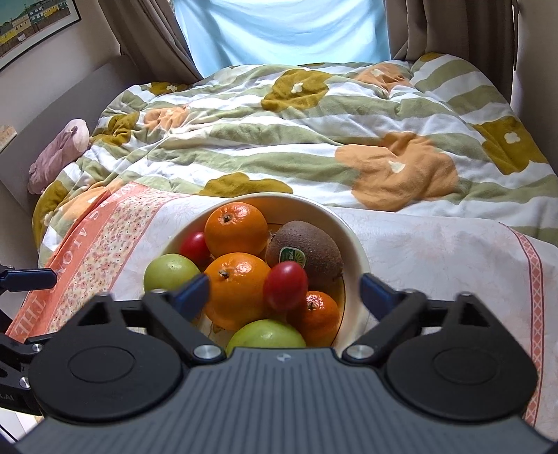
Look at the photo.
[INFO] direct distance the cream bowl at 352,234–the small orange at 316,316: 7.1 cm
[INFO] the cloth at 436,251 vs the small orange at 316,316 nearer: The small orange
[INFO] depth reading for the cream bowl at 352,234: 19.9 cm
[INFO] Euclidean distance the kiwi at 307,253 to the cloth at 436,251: 12.3 cm
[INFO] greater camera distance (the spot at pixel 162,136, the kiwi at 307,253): The spot at pixel 162,136
